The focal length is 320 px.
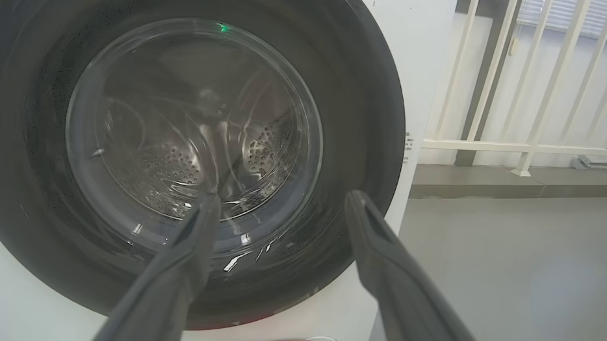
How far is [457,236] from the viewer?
3.793 feet

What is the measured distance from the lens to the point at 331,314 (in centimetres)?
53.8

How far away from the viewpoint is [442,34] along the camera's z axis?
393mm

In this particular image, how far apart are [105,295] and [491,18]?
5.446ft

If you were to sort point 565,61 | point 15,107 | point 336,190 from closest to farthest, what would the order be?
point 15,107 < point 336,190 < point 565,61

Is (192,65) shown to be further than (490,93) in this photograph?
No

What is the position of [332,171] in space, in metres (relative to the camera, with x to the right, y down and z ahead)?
(0.036, 0.001, 0.403)

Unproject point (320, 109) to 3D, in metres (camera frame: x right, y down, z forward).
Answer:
(0.020, -0.072, 0.373)

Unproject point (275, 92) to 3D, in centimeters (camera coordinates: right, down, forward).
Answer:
(-3.4, -9.8, 39.2)

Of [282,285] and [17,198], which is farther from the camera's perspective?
[282,285]

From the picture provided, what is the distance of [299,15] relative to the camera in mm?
315

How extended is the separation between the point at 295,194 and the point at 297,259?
0.088 meters

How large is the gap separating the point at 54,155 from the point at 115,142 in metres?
0.074

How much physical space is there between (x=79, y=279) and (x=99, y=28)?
0.294 meters

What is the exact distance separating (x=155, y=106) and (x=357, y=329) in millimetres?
488

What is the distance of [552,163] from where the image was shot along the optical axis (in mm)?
1728

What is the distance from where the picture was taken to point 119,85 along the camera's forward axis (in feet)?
1.158

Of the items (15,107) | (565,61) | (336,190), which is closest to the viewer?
(15,107)

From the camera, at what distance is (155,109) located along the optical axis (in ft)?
1.275

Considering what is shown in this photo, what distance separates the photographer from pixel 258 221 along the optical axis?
46.5cm

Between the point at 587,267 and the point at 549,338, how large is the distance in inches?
17.45

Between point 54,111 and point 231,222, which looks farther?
point 231,222

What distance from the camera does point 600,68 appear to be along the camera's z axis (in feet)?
4.806
